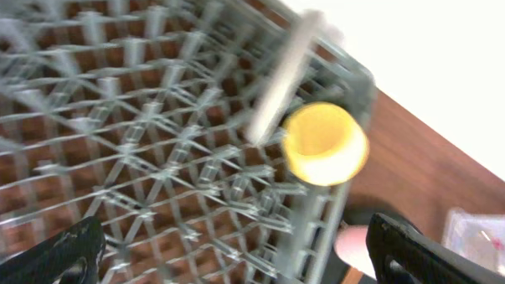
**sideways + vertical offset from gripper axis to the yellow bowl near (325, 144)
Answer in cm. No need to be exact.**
You'd move 11 centimetres to the right and 10 centimetres down.

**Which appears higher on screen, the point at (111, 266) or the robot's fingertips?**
The robot's fingertips are higher in the photo.

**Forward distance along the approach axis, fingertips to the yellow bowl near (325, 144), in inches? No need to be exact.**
Looks like 10 inches.

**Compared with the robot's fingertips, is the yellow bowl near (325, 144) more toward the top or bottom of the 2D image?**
The yellow bowl near (325, 144) is nearer the top of the 2D image than the robot's fingertips.

